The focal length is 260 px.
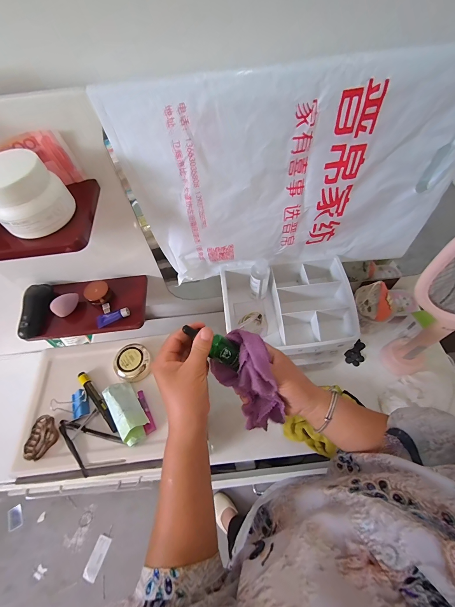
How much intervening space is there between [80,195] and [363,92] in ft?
1.32

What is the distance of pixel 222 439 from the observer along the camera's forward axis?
0.62 meters

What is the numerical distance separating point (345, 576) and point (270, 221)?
45.3 cm

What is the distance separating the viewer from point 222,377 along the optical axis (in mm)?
351

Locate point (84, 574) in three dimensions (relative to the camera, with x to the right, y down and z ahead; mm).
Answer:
(-585, 1107, 1066)

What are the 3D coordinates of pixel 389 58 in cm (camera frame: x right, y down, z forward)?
(19.5, -29.6, 31.6)

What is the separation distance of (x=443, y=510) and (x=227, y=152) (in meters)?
0.45

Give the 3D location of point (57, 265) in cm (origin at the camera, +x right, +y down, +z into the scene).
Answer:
(-37.0, -8.3, 56.8)

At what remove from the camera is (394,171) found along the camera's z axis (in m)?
0.42

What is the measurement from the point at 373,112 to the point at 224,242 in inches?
11.30

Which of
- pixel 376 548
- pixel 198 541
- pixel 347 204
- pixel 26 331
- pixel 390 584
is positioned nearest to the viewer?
pixel 390 584

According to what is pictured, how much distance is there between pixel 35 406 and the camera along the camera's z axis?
1.634 feet

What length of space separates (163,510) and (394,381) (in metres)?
0.62

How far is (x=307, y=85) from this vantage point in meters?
0.32

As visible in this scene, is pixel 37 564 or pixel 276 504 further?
pixel 37 564

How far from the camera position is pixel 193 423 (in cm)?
29.3

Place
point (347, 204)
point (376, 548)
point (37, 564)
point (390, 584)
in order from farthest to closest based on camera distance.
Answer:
point (37, 564) > point (347, 204) > point (376, 548) > point (390, 584)

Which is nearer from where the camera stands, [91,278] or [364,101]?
[364,101]

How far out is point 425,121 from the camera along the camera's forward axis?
36.3cm

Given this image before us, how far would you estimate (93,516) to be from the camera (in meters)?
1.17

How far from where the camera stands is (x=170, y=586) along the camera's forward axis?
25.0 cm

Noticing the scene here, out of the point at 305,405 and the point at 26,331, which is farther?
the point at 26,331

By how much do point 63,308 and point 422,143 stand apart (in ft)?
2.28
